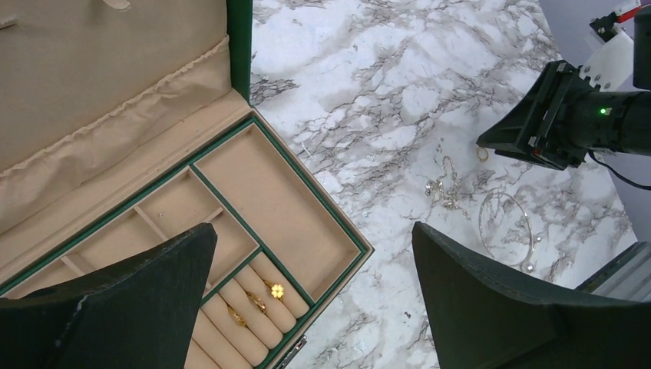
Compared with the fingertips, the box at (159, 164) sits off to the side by 11.7 cm to the left.
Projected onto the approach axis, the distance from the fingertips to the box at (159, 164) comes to 8.9 cm.
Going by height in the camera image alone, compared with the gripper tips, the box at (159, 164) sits higher.
